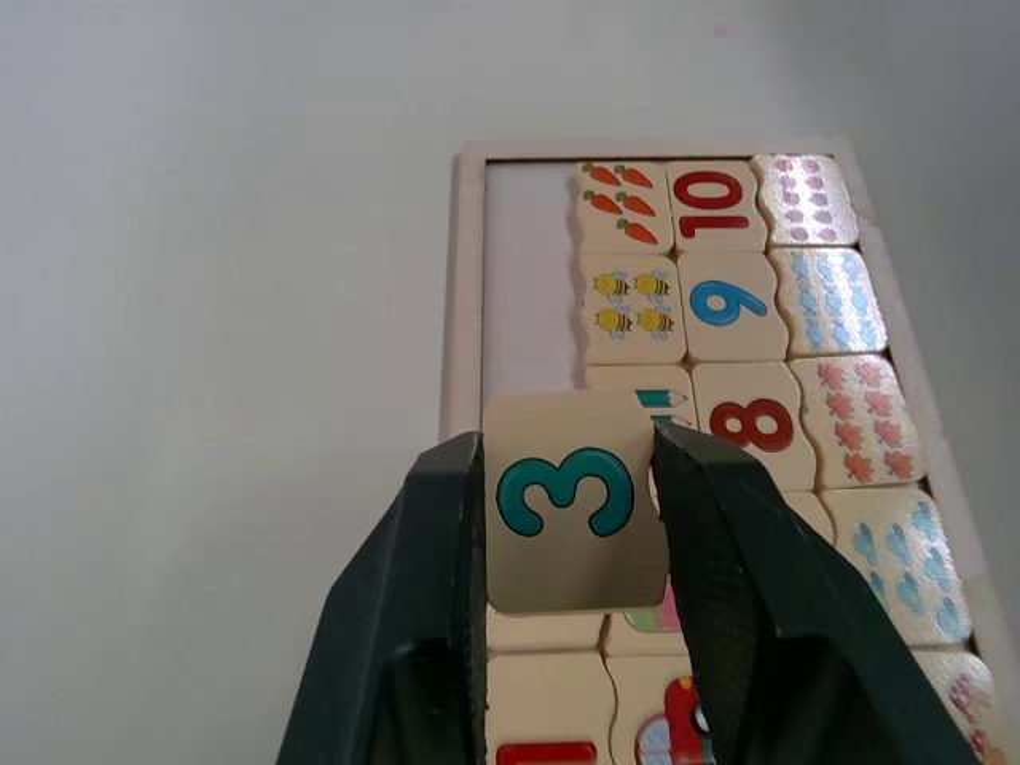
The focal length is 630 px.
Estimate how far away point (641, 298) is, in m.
0.178
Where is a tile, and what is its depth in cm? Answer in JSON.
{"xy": [855, 415], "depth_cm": 16.2}
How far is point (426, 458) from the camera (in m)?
0.087
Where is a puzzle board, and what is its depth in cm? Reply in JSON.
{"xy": [767, 302], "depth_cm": 17.7}
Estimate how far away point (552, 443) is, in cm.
9.6
